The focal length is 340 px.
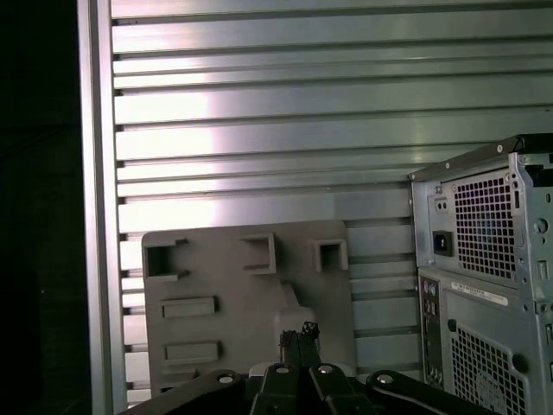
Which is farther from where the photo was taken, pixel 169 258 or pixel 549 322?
pixel 169 258

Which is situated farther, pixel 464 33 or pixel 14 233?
pixel 14 233

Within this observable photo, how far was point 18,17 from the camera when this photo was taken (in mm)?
1190

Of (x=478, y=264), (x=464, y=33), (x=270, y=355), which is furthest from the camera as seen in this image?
(x=464, y=33)

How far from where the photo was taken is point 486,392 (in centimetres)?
25.5

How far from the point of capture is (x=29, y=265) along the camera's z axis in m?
1.17

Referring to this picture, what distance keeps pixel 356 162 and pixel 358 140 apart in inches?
0.99

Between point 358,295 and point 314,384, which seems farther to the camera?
point 358,295

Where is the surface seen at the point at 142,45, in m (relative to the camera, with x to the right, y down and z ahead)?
(-0.149, -0.184, 0.376)

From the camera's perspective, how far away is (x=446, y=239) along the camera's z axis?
0.32 metres

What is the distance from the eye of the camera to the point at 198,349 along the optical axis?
0.35m

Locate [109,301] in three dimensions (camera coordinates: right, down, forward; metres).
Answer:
(-0.179, 0.096, 0.364)

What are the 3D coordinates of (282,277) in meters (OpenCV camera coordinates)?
(0.007, 0.070, 0.364)

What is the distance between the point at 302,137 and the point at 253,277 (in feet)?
0.53

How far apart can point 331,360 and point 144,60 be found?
385 millimetres

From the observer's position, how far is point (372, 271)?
372 millimetres

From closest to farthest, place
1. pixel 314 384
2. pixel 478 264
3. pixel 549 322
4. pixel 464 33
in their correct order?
1. pixel 314 384
2. pixel 549 322
3. pixel 478 264
4. pixel 464 33

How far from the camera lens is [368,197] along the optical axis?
0.38 meters

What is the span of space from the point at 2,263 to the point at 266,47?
1.28m

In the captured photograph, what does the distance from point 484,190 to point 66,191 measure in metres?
1.28

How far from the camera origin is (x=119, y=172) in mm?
370

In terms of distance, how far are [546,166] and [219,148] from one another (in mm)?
285

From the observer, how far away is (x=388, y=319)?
1.214ft
